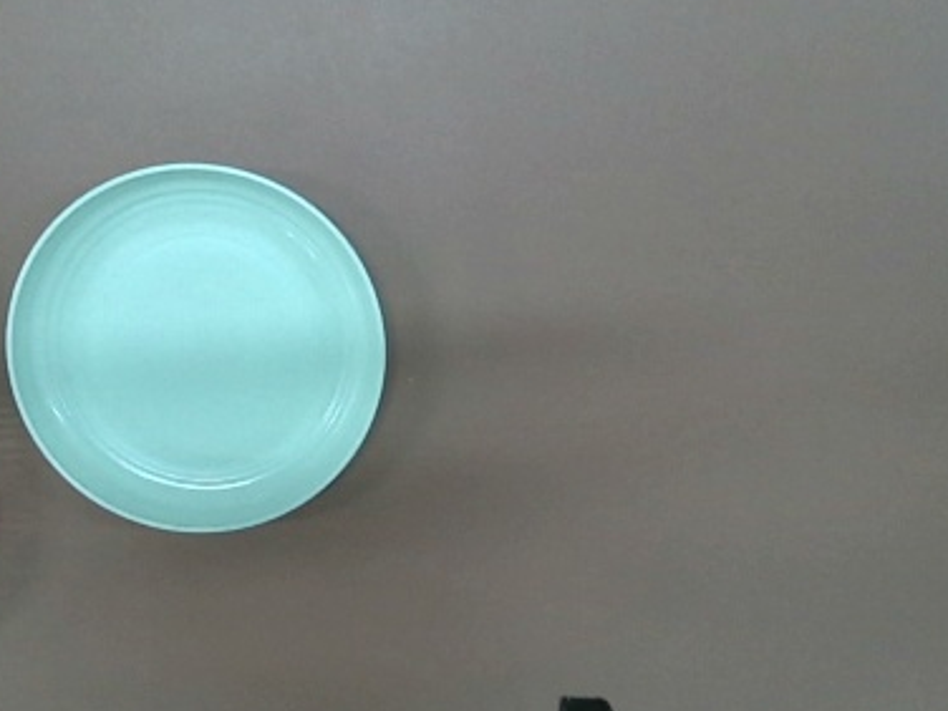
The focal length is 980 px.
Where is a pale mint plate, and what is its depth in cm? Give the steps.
Pixel: (192, 331)
Edges: (8, 347), (384, 347)
Size in the image = 384 - 8 = 376 px
Actual size: about 19.7 cm
Distance = focal length * actual size / size in the image = 980 * 19.7 / 376 = 51.3 cm
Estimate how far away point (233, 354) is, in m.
0.53
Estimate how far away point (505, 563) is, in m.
0.56
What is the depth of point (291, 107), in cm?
50.8
